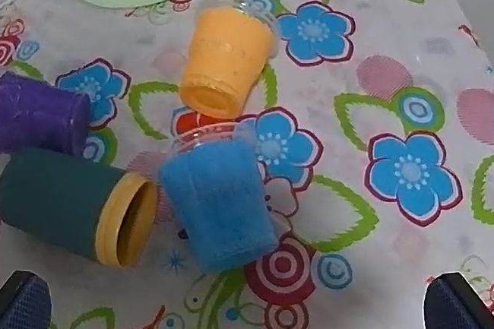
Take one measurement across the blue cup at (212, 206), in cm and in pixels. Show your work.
Actual size ≈ 6.1 cm
Edges: (174, 218), (264, 190)
Size in the image = √((264 - 174)² + (218 - 190)²) = 94 px
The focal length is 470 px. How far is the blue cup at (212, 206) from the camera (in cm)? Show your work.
Distance from the camera = focal length × actual size / size in the image = 470 × 6.1 / 94 = 30.5 cm
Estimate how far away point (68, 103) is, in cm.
34.5
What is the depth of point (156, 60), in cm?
43.5
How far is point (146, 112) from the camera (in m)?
0.400
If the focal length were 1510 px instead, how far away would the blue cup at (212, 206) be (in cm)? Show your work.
Distance from the camera = focal length × actual size / size in the image = 1510 × 6.1 / 94 = 98.0 cm
